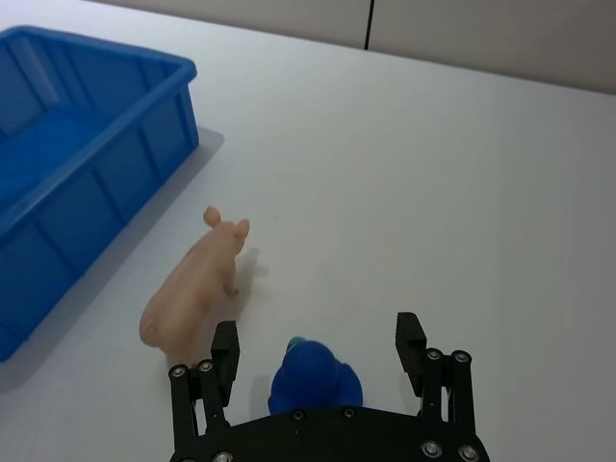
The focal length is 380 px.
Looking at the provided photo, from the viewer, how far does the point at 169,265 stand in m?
0.258

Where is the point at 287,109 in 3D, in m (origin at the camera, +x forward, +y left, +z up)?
(0.378, 0.019, 0.122)

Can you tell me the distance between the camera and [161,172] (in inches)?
11.64

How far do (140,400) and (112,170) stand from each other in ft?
0.463

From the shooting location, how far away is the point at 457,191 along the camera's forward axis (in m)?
0.311

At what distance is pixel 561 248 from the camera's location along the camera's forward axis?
0.899 feet

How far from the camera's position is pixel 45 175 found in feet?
1.005

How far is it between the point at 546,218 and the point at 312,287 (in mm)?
194

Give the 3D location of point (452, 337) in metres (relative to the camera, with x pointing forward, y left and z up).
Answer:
(0.229, -0.089, -0.064)

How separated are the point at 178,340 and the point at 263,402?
5.9 cm

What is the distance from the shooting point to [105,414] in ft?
0.645

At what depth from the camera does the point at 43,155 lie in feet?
1.049

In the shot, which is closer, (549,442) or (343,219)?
(549,442)

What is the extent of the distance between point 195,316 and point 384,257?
0.448ft

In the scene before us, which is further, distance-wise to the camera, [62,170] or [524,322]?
[524,322]

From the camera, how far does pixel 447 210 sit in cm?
29.8

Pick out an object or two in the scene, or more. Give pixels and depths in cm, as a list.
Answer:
- white table (433, 193): 30.8 cm
- blue doll (316, 378): 16.4 cm
- pale pink toy pig (193, 290): 19.1 cm

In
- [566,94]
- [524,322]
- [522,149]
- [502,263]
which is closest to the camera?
[524,322]
